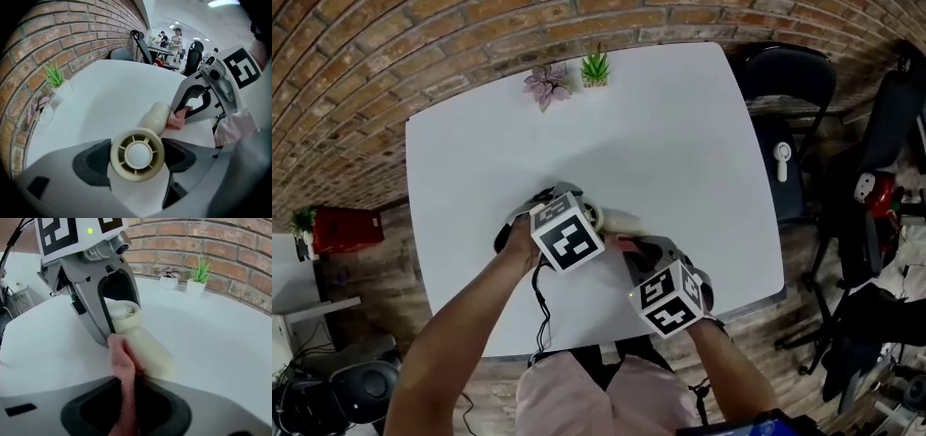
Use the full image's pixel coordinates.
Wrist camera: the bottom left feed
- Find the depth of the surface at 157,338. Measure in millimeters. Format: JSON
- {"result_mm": 169}
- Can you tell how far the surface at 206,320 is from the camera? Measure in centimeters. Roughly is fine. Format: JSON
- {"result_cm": 20}
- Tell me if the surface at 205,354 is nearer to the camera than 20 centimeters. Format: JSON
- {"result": true}
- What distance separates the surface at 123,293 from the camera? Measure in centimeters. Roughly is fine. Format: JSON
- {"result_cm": 18}
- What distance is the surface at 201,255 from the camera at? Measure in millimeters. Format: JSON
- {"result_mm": 280}
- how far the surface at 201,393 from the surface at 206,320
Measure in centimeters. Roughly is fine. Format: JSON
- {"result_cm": 15}
